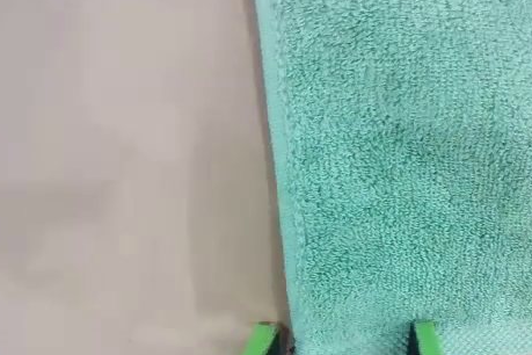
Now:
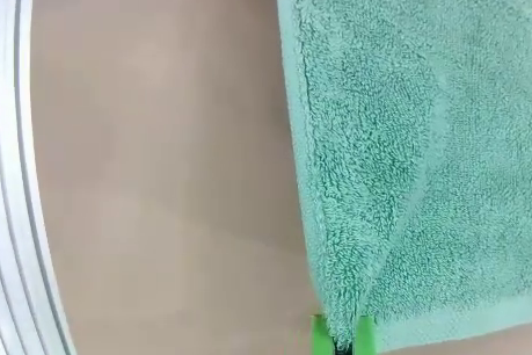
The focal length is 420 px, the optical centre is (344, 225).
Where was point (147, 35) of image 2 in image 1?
out of view
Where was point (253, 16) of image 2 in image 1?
out of view
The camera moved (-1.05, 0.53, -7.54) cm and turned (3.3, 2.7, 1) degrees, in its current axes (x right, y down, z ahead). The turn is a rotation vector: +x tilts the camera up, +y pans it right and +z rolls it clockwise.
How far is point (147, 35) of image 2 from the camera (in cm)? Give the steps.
Match in image 1: out of view, so can't triangulate
Estimated depth ≈ 17.5 cm
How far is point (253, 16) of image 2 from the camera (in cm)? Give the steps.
Match in image 1: out of view, so can't triangulate
Estimated depth ≈ 18.1 cm
